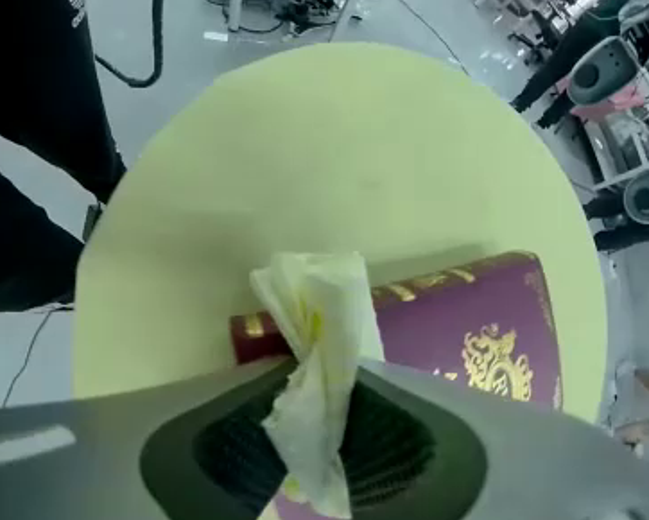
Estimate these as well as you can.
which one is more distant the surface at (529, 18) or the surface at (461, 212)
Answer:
surface at (529, 18)
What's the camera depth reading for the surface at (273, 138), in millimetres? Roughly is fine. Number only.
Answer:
190
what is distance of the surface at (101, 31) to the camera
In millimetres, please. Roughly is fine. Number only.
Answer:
760
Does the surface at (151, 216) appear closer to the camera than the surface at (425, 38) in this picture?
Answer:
yep
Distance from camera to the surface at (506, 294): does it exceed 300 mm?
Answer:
nope
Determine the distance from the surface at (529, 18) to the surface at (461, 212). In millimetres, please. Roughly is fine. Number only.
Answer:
3908
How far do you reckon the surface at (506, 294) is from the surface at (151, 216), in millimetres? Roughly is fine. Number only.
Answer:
244
